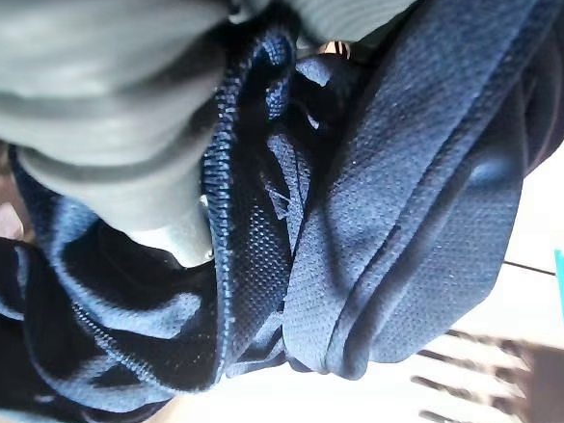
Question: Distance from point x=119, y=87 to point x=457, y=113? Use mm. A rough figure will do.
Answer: Just about 73 millimetres.

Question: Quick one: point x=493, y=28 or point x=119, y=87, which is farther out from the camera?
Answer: point x=493, y=28

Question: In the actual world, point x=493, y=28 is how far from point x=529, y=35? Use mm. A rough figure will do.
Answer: Somewhere around 8 millimetres.

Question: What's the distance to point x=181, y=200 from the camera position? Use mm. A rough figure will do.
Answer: The camera is 72 millimetres from point x=181, y=200.

